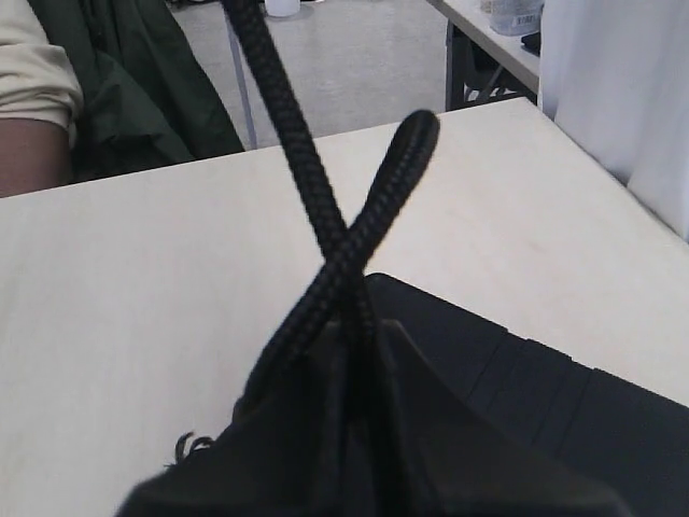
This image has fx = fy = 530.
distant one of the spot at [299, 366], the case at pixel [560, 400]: The case at pixel [560, 400].
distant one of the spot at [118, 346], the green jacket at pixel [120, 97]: The green jacket at pixel [120, 97].
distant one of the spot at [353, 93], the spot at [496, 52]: The spot at [353, 93].
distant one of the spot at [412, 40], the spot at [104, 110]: The spot at [412, 40].
